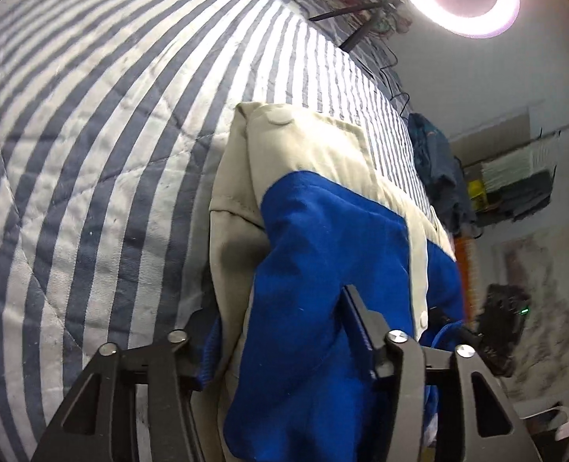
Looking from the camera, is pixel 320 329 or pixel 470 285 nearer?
pixel 320 329

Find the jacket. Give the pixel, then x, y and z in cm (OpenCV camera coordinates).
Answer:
[324, 294], at (1.7, 2.7, 9.9)

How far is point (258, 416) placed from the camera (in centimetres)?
8.2

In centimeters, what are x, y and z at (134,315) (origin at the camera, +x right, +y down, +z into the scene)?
(-7.9, 4.5, 10.6)

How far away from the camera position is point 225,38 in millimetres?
196

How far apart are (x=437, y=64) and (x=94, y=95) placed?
6.735 feet

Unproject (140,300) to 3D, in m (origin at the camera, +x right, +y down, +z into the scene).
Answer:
(-0.077, 0.038, 0.110)

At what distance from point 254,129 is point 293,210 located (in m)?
0.054

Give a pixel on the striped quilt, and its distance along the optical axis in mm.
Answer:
(86, 156), 101 mm

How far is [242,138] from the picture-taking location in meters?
0.131

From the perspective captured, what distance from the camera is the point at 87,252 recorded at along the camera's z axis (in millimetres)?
96

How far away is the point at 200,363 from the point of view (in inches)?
2.56

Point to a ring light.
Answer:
[462, 2]

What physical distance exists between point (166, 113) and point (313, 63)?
26.6 centimetres

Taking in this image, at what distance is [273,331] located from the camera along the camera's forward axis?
0.287ft

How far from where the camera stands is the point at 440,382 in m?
0.059

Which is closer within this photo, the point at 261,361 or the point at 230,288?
the point at 261,361

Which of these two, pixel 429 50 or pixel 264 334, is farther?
pixel 429 50

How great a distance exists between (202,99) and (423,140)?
0.523 m

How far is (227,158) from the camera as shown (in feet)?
0.418
